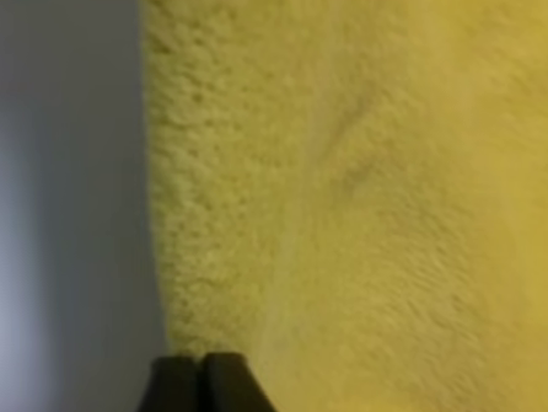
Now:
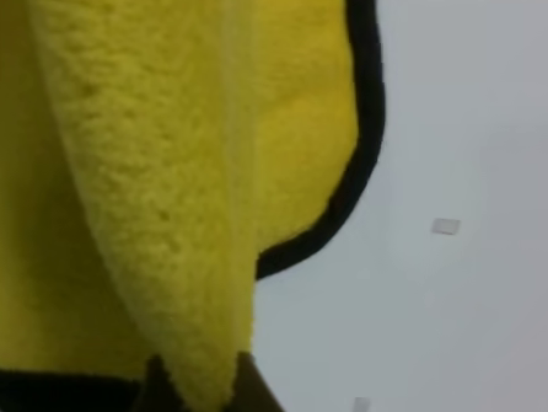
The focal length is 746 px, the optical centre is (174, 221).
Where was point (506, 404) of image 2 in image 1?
out of view
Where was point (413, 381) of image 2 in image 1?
out of view
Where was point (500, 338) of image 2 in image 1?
out of view
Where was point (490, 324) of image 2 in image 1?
out of view
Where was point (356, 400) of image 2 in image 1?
out of view
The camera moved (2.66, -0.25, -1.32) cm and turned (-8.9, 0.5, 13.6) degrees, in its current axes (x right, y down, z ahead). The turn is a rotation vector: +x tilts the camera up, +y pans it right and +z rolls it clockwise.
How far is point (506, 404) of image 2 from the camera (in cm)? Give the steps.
In image 1: out of view, so can't triangulate
Depth by eye: about 28.5 cm
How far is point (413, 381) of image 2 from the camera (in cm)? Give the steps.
In image 1: out of view, so can't triangulate
Depth by eye: about 26.8 cm
